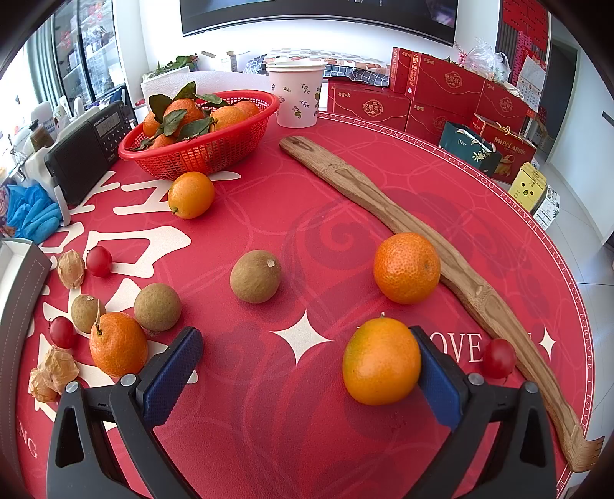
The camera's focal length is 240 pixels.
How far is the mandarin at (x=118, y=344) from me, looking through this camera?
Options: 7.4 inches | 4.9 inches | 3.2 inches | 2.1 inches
3.2 inches
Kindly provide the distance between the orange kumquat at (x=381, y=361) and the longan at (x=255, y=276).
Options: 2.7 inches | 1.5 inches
2.7 inches
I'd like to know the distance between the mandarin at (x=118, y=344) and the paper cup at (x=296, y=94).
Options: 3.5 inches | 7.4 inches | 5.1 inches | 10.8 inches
10.8 inches
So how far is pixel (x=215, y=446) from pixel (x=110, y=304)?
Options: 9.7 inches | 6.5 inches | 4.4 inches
4.4 inches
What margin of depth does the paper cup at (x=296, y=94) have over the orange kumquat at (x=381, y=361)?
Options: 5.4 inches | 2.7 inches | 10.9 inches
5.4 inches
